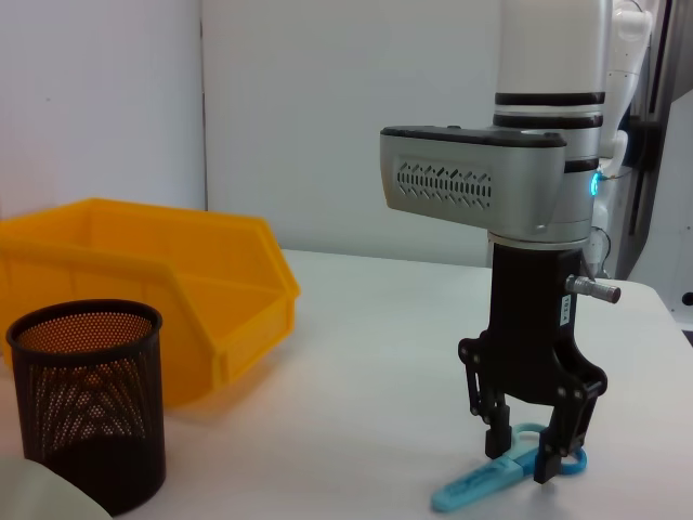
Prompt: Distance of the flat-lying scissors from camera < 22 centimetres? Don't guess: give "can't see it" if it isn't shown.
Response: no

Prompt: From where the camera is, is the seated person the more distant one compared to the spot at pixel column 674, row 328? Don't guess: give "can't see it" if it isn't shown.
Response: can't see it

